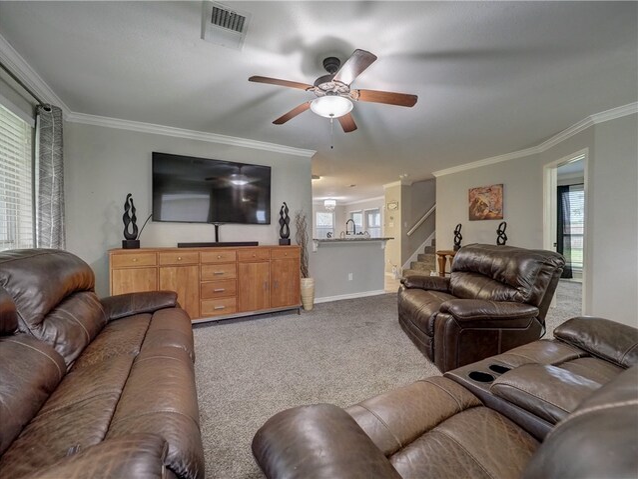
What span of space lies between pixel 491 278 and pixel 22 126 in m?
4.35

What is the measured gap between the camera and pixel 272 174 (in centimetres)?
411

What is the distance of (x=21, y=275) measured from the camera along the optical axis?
4.25 feet

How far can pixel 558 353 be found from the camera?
1.36 meters

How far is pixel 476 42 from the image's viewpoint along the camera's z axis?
6.18ft

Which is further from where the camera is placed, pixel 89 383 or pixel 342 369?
pixel 342 369

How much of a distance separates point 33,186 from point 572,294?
7584 mm

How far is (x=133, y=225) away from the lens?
311cm

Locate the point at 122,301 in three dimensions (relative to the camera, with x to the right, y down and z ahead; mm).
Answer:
(-1501, 471, 2093)

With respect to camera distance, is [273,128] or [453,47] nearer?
[453,47]

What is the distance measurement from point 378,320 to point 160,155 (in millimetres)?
3392

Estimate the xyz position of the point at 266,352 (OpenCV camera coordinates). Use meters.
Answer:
(-0.50, 1.06, 2.58)

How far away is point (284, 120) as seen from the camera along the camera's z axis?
243 centimetres

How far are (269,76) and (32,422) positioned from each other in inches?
96.4

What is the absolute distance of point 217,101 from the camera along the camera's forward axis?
2.71 metres

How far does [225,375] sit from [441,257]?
4.60 m

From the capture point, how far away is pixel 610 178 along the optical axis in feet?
9.99

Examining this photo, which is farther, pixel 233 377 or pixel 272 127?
pixel 272 127

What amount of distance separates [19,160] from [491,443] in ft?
11.8

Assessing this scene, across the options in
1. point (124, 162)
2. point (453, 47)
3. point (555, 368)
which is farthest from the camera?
point (124, 162)

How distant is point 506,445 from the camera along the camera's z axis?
82 centimetres

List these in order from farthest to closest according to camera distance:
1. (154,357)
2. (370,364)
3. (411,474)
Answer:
(370,364) → (154,357) → (411,474)

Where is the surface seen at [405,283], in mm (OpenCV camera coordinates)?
(959, 484, 3037)
